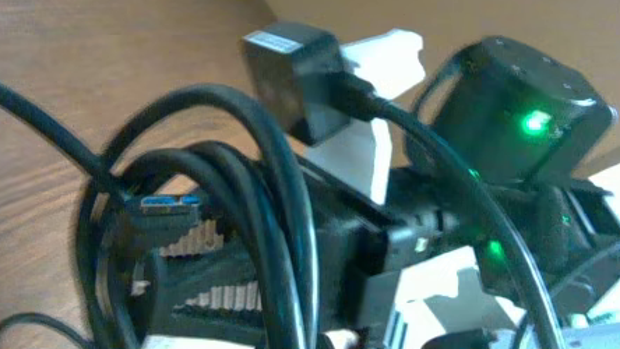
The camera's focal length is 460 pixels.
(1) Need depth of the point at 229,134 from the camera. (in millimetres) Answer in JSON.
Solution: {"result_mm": 576}
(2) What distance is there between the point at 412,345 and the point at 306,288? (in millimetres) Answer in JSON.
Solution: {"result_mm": 576}
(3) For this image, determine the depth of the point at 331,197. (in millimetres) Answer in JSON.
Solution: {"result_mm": 191}
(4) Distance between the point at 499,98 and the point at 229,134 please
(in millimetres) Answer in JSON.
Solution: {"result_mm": 414}
